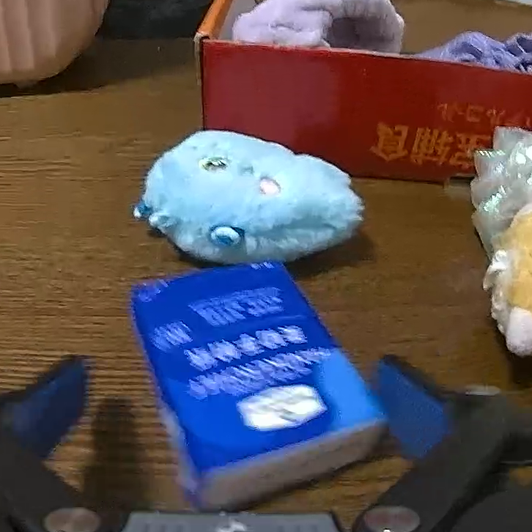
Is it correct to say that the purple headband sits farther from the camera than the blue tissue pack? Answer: yes
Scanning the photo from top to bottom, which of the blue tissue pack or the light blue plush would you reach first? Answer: the light blue plush
